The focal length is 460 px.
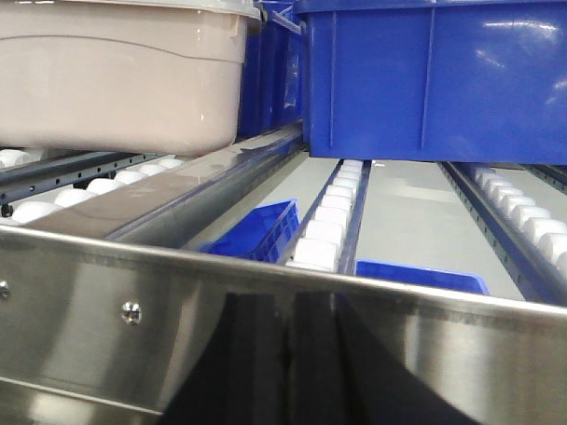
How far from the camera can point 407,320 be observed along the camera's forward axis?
149mm

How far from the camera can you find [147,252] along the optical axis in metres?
0.16

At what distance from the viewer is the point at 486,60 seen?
464 millimetres

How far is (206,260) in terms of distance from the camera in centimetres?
16.0

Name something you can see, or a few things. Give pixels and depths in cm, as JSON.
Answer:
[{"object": "white bin", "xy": [104, 75], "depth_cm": 41.7}, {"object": "large blue bin", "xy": [439, 75], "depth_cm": 47.6}, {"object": "shelf rail", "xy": [95, 317], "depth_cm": 17.6}]

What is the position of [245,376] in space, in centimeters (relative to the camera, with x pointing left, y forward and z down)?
(0.6, 7.9, 2.7)

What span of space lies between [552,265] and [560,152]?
10.24 inches

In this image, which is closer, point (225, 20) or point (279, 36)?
point (225, 20)

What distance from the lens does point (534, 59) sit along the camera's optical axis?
456 millimetres

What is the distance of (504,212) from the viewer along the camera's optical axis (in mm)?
387

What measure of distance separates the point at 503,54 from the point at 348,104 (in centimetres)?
15.9

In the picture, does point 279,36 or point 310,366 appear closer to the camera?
point 310,366

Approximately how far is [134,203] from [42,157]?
29.9cm

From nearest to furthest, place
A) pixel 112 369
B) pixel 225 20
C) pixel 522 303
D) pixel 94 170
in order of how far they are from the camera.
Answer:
pixel 522 303, pixel 112 369, pixel 225 20, pixel 94 170

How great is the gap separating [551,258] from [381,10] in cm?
30.3

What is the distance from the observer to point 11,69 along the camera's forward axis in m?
0.41

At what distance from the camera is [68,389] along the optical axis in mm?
190

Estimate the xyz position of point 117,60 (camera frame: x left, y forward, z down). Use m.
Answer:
(0.150, 0.413, -0.138)
